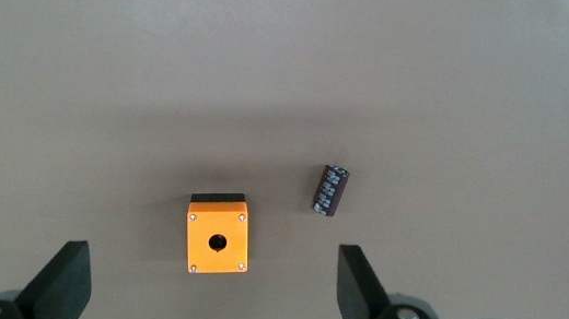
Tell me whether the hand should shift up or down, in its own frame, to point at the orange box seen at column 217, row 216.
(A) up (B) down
(B)
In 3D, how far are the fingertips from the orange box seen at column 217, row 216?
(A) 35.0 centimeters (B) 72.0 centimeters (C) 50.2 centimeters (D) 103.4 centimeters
(A)
